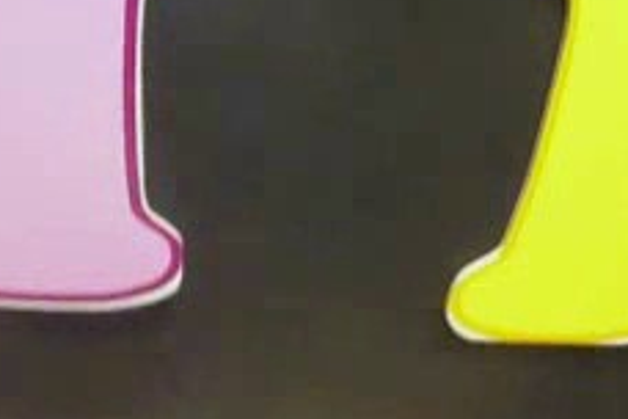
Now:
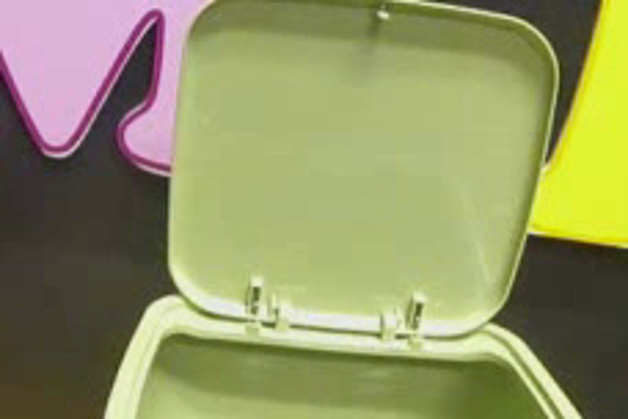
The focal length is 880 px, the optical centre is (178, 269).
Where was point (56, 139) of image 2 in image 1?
out of view
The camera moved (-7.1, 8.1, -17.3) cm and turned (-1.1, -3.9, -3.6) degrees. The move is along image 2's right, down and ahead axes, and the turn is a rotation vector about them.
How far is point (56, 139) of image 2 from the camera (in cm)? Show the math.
Same point in image 1: out of view, so can't triangulate
Depth by eye ≈ 65.0 cm
